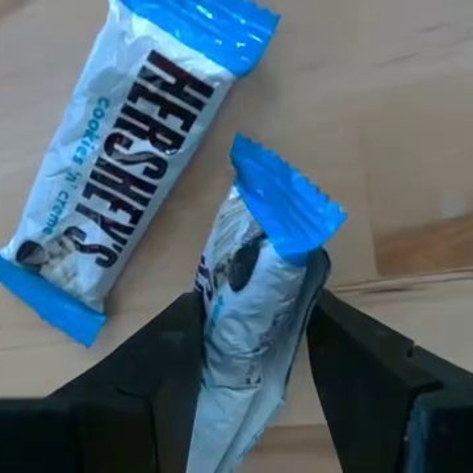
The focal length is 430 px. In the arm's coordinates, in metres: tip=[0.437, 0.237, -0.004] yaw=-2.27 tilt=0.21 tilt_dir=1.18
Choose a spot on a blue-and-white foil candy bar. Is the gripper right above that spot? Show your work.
Blue-and-white foil candy bar: at (254, 284)
Spot straight below the gripper: (261, 308)
Error right in the picture: about 0.000 m
Error up in the picture: about 0.017 m
Picture right, in the arm's axes = (cos(yaw), sin(yaw)) = (cos(-2.27), sin(-2.27)) = (-0.644, -0.765)
Picture up, in the arm's axes = (-sin(yaw), cos(yaw)) = (0.765, -0.644)
Move = error right * picture right + error up * picture up = 0.000 * (-0.644, -0.765) + 0.017 * (0.765, -0.644) = (0.013, -0.011) m
Target = tip + move = (0.437, 0.237) + (0.013, -0.011) = (0.450, 0.226) m
Distance to move = sqrt(0.013^2 + (-0.011)^2) = 0.017 m
Lined up (within 0.02 m)? 0.017 < 0.02, so yes
